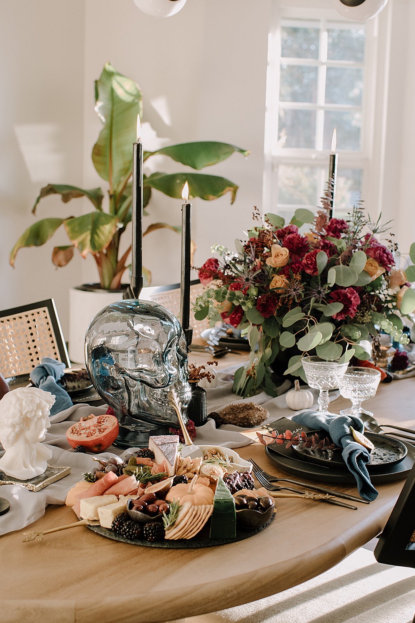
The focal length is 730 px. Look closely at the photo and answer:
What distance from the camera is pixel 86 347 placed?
4.49 ft

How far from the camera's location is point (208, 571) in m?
0.89

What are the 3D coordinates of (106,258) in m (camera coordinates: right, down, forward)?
(-0.55, -0.29, 3.97)

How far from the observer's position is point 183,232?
1360 millimetres

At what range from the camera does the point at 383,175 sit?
4.11m

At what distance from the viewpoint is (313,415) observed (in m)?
1.35

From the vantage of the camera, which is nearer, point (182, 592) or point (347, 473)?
point (182, 592)

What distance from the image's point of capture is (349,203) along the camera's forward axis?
4.26m

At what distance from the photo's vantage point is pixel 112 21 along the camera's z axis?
13.9 ft

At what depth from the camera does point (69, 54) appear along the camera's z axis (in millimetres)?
4270

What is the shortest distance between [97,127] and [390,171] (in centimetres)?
174

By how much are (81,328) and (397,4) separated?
8.18 ft

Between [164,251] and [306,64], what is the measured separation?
1339mm

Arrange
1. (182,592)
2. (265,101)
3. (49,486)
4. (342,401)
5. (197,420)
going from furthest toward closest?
(265,101), (342,401), (197,420), (49,486), (182,592)

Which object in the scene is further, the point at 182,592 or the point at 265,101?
the point at 265,101

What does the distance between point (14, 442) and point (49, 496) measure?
0.10m

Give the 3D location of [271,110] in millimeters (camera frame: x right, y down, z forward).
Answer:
(366, -1140, 4112)

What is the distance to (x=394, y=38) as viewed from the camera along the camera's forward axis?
3997mm

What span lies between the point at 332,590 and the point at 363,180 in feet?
10.6

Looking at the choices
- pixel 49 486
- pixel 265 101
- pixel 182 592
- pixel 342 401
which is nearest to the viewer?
pixel 182 592

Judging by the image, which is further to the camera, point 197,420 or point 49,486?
point 197,420

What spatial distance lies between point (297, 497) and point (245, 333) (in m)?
0.71

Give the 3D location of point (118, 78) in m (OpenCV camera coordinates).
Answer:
(-0.46, -1.19, 3.71)
